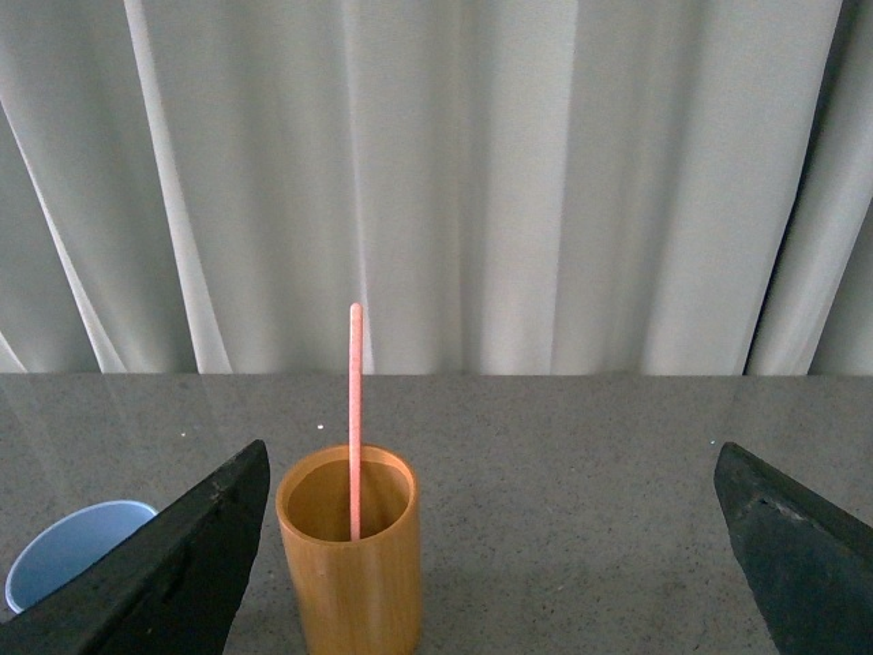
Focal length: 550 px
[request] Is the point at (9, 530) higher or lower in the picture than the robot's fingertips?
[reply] In the picture, the point at (9, 530) appears lower than the robot's fingertips.
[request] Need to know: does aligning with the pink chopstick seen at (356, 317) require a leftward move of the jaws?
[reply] yes
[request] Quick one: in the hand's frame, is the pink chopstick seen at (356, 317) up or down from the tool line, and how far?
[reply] The up/down move of the end effector in its own frame that lines it up with the pink chopstick seen at (356, 317) is 8.9 centimetres down.
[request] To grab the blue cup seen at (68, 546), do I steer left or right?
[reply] Horizontally, the blue cup seen at (68, 546) is offset from the gripper to the left.
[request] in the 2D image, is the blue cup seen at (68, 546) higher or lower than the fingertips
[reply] The blue cup seen at (68, 546) is lower in the 2D image.
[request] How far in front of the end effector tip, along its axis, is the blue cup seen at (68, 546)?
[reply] To be level with the blue cup seen at (68, 546), the gripper must still advance 13.9 centimetres.
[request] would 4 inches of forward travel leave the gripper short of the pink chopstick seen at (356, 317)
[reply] yes
